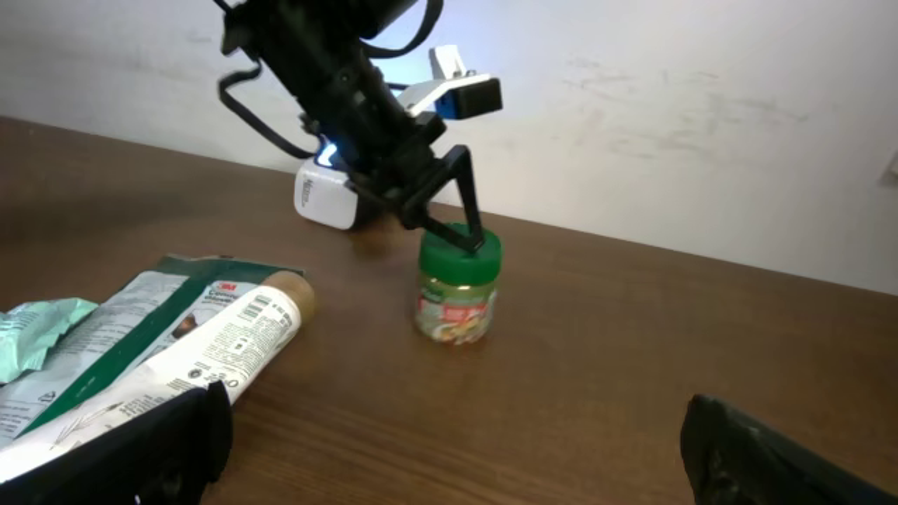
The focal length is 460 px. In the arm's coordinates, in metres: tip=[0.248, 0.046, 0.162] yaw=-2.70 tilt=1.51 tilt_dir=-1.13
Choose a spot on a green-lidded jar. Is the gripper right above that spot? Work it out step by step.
Green-lidded jar: at (459, 303)
Going straight down, the gripper lands: below the image
Offset right in the image ≈ 0.021 m
Offset up in the image ≈ 0.230 m
Image right, in the arm's axes = (cos(yaw), sin(yaw)) = (cos(-2.70), sin(-2.70)) = (-0.904, -0.427)
Image up, in the arm's axes = (-sin(yaw), cos(yaw)) = (0.427, -0.904)
Move = offset right · image right + offset up · image up = 0.021 · (-0.904, -0.427) + 0.230 · (0.427, -0.904) = (0.079, -0.217) m
New position = tip + move = (0.248, 0.046) + (0.079, -0.217) = (0.327, -0.171) m
Length of the move = √(0.079² + (-0.217)²) = 0.231 m
Lined up (within 0.02 m)? 0.231 ≥ 0.02, so no
